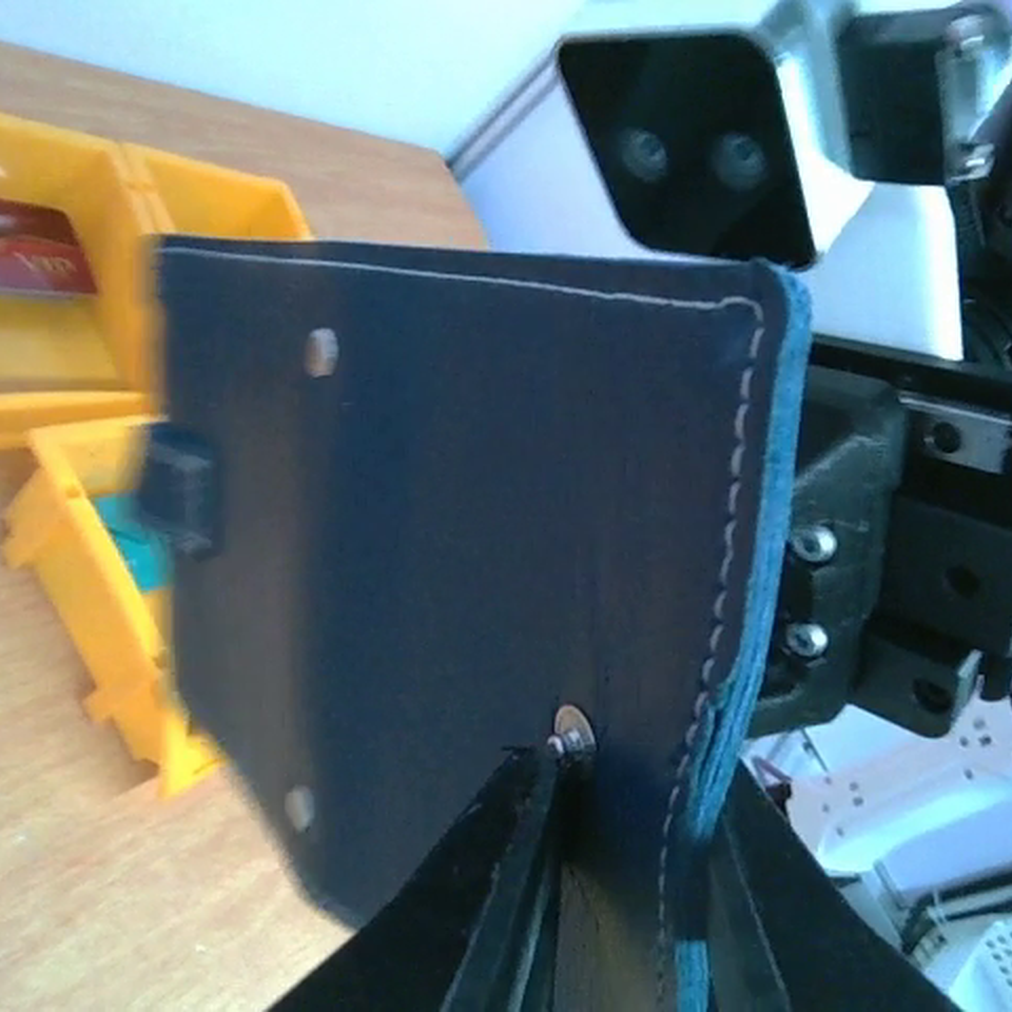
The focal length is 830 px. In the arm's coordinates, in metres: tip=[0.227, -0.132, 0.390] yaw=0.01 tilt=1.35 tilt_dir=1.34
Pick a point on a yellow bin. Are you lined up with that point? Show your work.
Yellow bin: at (89, 458)
Going straight down, the gripper lands at: (620, 792)
Offset right in the image ≈ -0.053 m
Offset up in the image ≈ 0.262 m
Image right, in the arm's axes = (cos(yaw), sin(yaw)) = (cos(0.01), sin(0.01)) = (1.000, 0.010)
Image up, in the arm's axes = (-sin(yaw), cos(yaw)) = (-0.010, 1.000)
Move = offset right × image right + offset up × image up = -0.053 × (1.000, 0.010) + 0.262 × (-0.010, 1.000) = (-0.056, 0.261) m
Target = tip + move = (0.227, -0.132) + (-0.056, 0.261) = (0.171, 0.129) m
Length of the move = √((-0.056)² + 0.261²) = 0.267 m
Lined up (within 0.02 m)? 0.267 ≥ 0.02, so no
